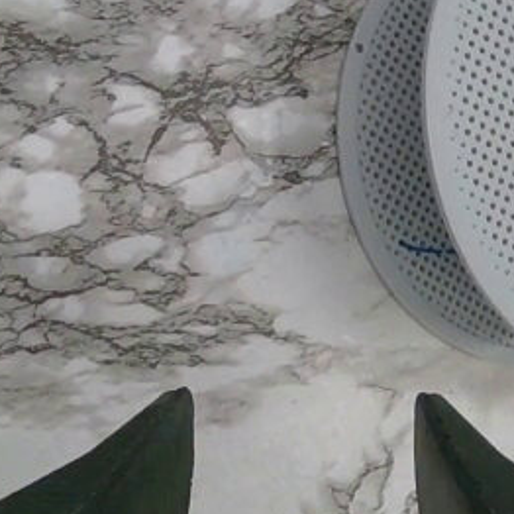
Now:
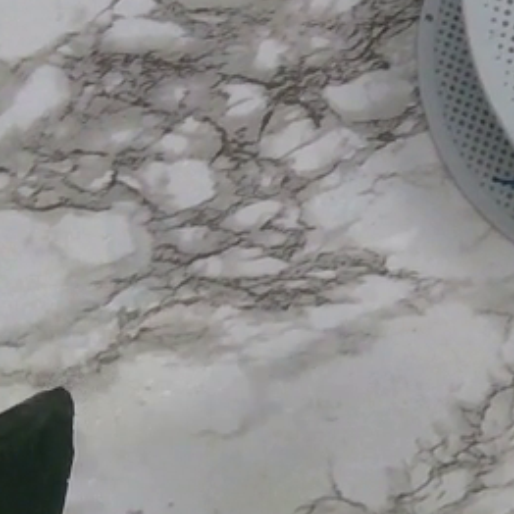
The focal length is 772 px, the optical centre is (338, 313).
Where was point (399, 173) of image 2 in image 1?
[301, 222]
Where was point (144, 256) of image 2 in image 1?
out of view
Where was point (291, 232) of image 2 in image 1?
[170, 276]
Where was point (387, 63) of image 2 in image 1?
[305, 91]
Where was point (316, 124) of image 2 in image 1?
[216, 150]
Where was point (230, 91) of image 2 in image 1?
[117, 92]
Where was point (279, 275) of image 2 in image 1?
[150, 326]
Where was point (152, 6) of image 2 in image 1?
out of view
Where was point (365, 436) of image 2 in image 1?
out of view
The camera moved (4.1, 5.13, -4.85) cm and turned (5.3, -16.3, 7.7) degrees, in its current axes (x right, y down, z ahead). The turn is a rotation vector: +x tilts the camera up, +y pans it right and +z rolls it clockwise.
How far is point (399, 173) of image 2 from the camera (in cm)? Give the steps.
Same point in image 1: (301, 222)
Lens distortion: small
With the camera's turn undone = (301, 222) rotated by (-5.3, 16.3, -7.7) degrees = (516, 284)
Shift in x = 516 − 399 = 117 px
Pixels from centre = 516 − 338 = 178 px
Depth = (focal length × move right − pixels from centre × move ahead) / shift = (772 × 4.1 − 178 × (-4.85)) / 117 = (3165.2 − (-863.3)) / 117 = 4028.5 / 117 = 34.4 cm
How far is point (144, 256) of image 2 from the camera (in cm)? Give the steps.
Same point in image 1: out of view, so can't triangulate
Depth ≈ 32.6 cm
